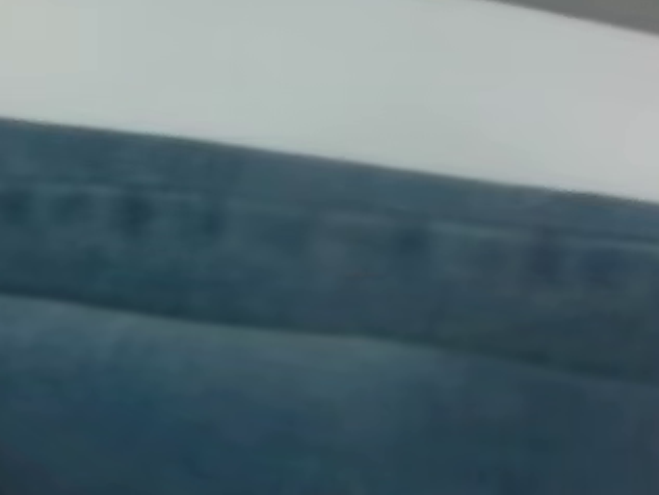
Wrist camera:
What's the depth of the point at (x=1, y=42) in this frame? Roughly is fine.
The range from the camera to the point at (x=1, y=42) is 34 cm.
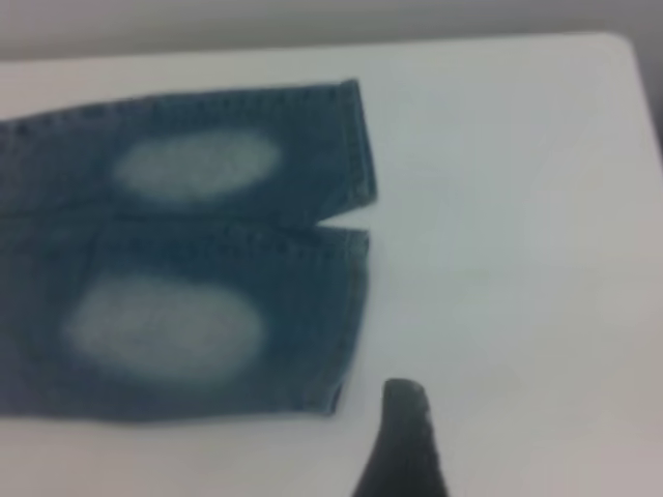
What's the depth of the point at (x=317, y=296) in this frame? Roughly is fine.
The range from the camera to the point at (x=317, y=296) is 54 cm.
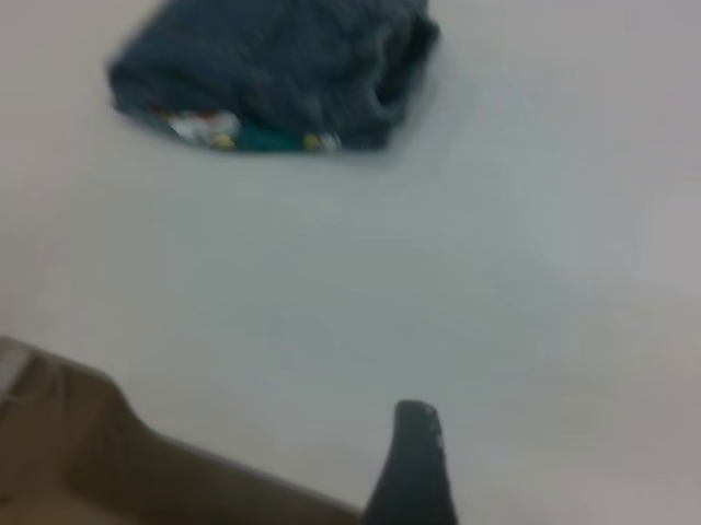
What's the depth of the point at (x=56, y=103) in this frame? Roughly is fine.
The range from the camera to the point at (x=56, y=103) is 59 cm.
